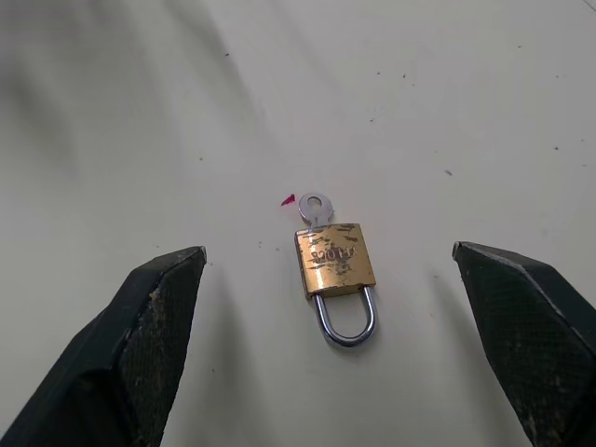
At what distance from the camera does the small silvery key at [315, 209] appear?
148 mm
Is the padlock at [336, 261] nearer to the camera than the spot at [535, 327], or the other way round?
the spot at [535, 327]
The spot at [157, 291] or the spot at [327, 284], farther from camera?
the spot at [327, 284]
What's the distance to the spot at [266, 138] from the camera position?
162 mm
How far off is the padlock at [336, 261] from the small silvery key at [315, 209]?
29 mm
Depth estimate for the spot at [379, 106], please.
177 mm
In this picture, how far from the camera is the spot at [549, 396]?
64 mm
